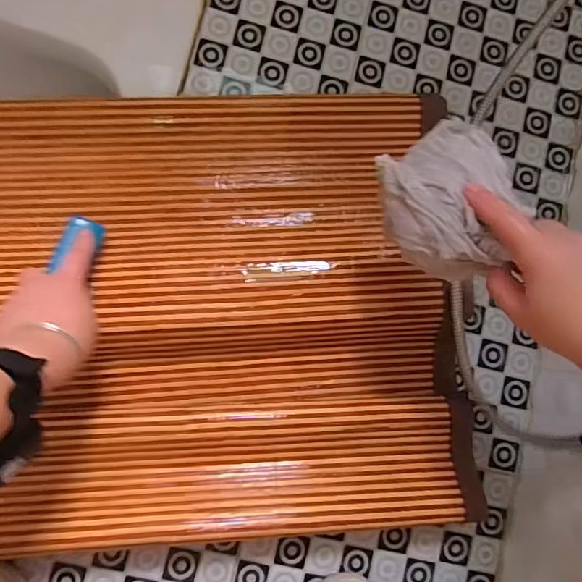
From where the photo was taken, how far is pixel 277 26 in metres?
0.60

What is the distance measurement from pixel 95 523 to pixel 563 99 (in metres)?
0.73

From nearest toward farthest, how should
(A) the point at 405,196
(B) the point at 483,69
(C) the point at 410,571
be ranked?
(A) the point at 405,196 < (C) the point at 410,571 < (B) the point at 483,69

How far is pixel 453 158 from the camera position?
396mm

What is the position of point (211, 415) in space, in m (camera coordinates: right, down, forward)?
(-0.083, 0.131, 0.525)

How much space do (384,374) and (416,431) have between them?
70 mm

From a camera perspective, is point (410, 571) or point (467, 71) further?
point (467, 71)

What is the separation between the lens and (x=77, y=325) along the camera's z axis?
42.0 centimetres

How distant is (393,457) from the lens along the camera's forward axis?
54.4 centimetres

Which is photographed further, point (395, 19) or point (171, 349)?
point (395, 19)

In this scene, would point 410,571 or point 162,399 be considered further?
point 410,571

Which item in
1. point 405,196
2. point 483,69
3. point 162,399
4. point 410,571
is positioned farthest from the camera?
point 483,69

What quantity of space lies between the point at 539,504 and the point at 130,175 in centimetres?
57.3

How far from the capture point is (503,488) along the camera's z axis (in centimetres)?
58.5

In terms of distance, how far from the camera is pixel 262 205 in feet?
1.85

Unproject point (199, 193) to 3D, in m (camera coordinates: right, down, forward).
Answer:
(-0.102, -0.109, 0.558)

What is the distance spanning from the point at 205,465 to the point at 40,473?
0.505ft

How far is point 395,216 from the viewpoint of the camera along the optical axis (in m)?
0.42

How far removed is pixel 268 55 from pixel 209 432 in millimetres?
439

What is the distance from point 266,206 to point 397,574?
0.44 m

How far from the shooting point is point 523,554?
0.54m

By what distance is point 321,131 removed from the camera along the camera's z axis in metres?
0.58

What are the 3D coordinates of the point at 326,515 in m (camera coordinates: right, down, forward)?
(0.038, 0.235, 0.524)
